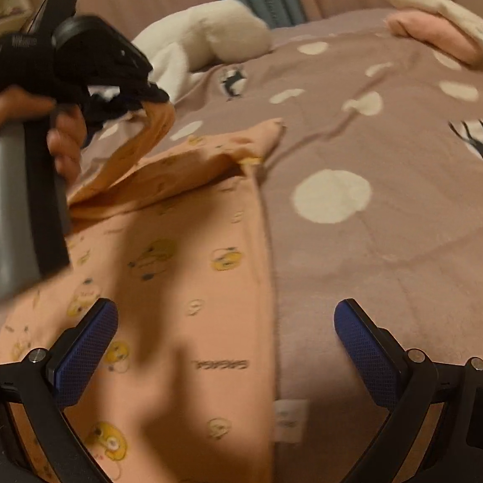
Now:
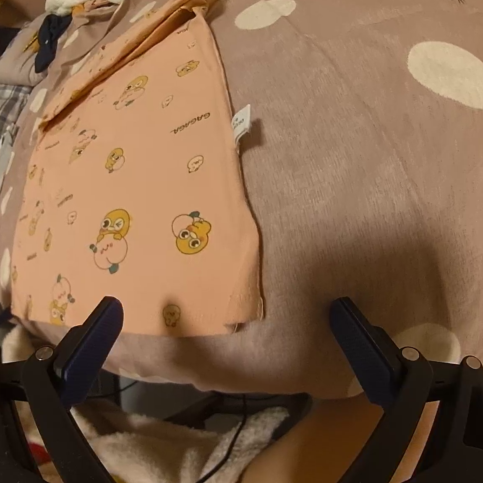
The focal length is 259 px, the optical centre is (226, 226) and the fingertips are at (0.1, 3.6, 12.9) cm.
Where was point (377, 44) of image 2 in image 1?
[463, 279]
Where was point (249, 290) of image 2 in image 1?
out of view
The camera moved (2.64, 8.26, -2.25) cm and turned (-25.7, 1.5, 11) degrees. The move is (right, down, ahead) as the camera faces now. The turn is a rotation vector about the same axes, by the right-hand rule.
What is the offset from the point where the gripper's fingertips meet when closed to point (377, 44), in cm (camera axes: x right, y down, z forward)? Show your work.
In image 1: (463, 279)
Lens distortion: too large to triangulate
Depth by eye: about 11.9 cm
Right of the camera: about 10.2 cm
Down from the camera: about -12.3 cm
Offset = (right, down, depth) - fingertips = (10.2, -12.3, 11.9) - (0.1, 3.6, 12.9) = (10.1, -15.9, -1.0) cm
Between the fingers? no
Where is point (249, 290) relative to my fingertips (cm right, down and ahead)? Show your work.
In image 1: out of view, so can't triangulate
Depth by eye: about 11.1 cm
Right of the camera = (x - centre x) * depth / focal length = (249 - 226) * 11.1 / 259 = 1.0 cm
Down from the camera = (y - centre y) * depth / focal length = (290 - 226) * 11.1 / 259 = 2.7 cm
Offset = (right, down, depth) - fingertips = (1.0, 2.7, 11.1) - (0.1, 3.6, 12.9) = (0.9, -0.9, -1.8) cm
Between the fingers? maybe
